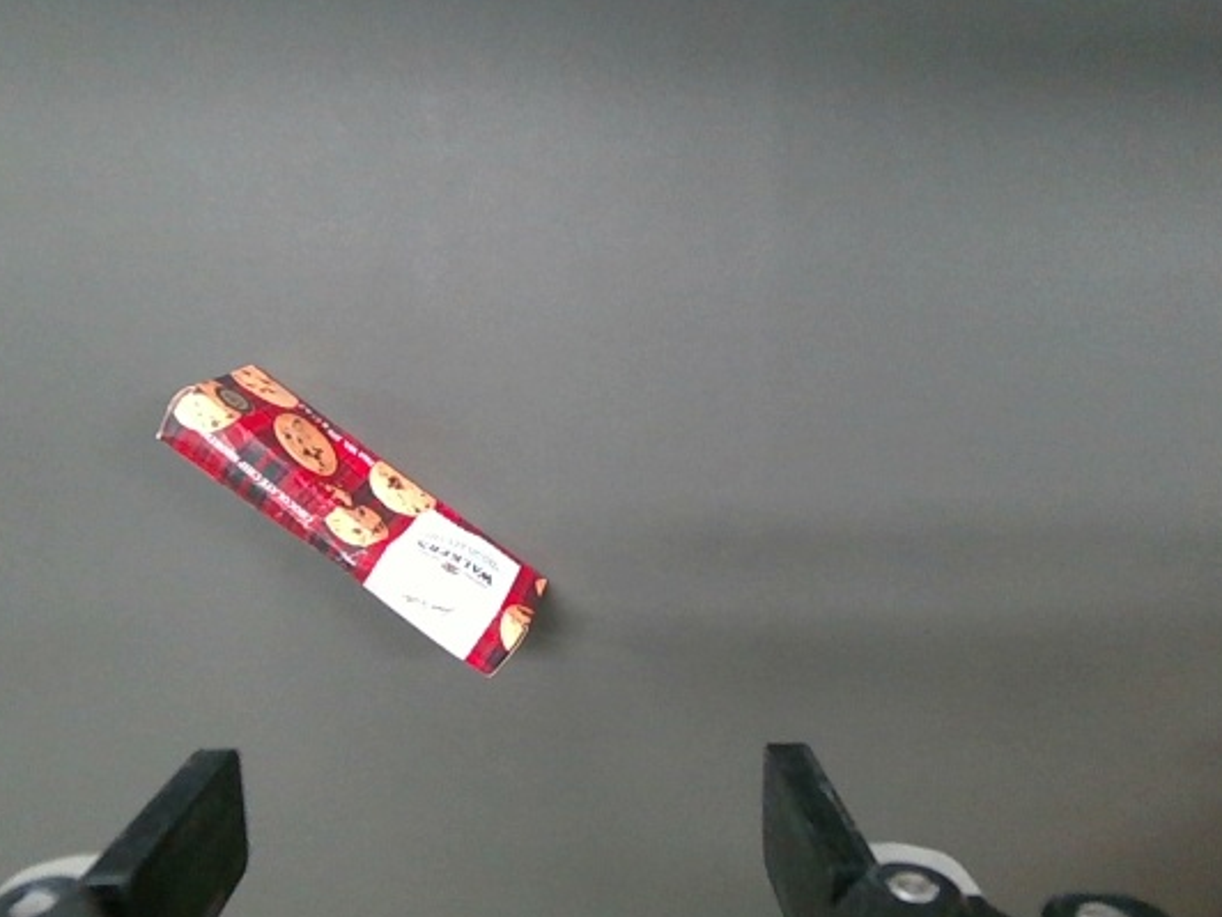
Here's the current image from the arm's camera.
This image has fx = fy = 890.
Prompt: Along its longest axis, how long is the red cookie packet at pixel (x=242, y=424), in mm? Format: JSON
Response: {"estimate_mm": 231}

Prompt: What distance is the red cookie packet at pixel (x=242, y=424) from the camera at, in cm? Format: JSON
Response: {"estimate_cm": 49.0}

